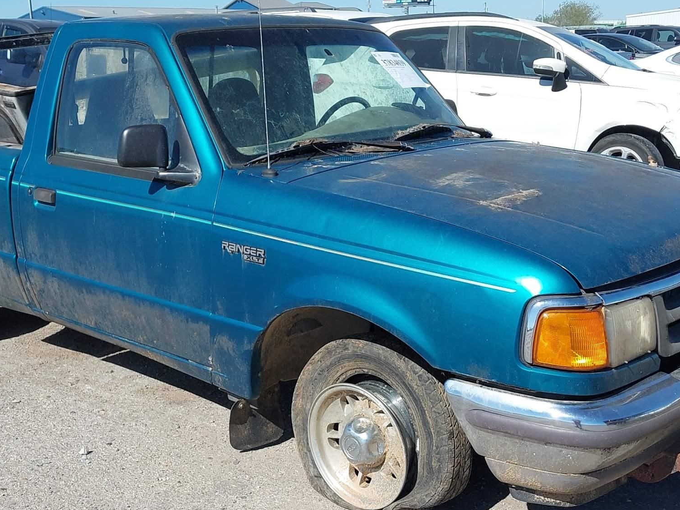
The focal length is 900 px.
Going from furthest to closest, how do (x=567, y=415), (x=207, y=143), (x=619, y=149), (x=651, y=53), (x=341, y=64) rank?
(x=651, y=53) > (x=619, y=149) > (x=341, y=64) > (x=207, y=143) > (x=567, y=415)

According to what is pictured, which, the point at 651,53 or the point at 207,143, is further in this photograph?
the point at 651,53

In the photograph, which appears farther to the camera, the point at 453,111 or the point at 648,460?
the point at 453,111

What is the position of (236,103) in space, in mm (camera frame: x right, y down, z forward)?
(-453, -660, 3943)

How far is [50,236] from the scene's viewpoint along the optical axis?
173 inches

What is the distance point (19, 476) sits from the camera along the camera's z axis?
3.96m

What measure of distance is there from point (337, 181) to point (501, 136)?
624 centimetres

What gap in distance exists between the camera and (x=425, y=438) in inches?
128

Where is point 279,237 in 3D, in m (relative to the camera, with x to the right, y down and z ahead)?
(-0.23, -0.07, 3.44)

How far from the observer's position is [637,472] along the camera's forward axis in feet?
10.4

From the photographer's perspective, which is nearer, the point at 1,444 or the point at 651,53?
the point at 1,444

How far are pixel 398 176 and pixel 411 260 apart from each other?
597 millimetres

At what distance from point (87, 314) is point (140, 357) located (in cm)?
104

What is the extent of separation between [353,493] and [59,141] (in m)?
2.25

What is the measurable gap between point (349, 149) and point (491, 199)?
0.87 meters

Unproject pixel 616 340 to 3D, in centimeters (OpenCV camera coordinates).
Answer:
(88, 27, 292)

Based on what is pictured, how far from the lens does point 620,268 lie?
297 centimetres

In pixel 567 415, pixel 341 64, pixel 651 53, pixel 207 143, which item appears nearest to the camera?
pixel 567 415

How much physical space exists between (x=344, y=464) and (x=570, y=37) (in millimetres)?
7147

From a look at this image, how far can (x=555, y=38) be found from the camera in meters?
9.39

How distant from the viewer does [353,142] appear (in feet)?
13.3

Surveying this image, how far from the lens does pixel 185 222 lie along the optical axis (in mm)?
3755

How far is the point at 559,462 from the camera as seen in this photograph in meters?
2.92
